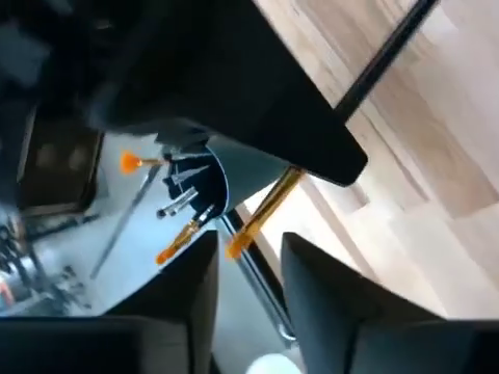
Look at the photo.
<question>Give the horizontal offset in the image from the fingertips to the orange-tipped brush at pixel (133,162). (in centimetres) A rough figure will do.</question>
<answer>10 cm left</answer>
<question>How far forward must the end effector still travel before its fingertips come level with the orange-tipped brush at pixel (133,162)? (in centimetres) A rough figure will do.</question>
<answer>22 cm</answer>
